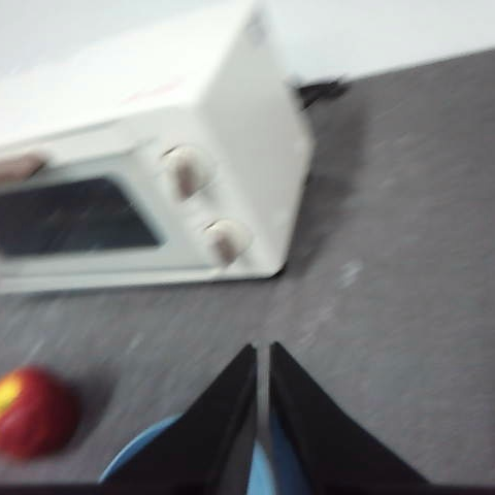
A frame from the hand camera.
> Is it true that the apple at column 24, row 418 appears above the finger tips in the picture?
No.
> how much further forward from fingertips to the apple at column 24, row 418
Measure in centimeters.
That'd be 18.1 centimeters.
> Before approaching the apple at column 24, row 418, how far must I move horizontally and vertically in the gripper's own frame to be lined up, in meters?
Aligning the claw with the apple at column 24, row 418 in gripper coordinates takes 0.181 meters to the left and 0.179 meters down.
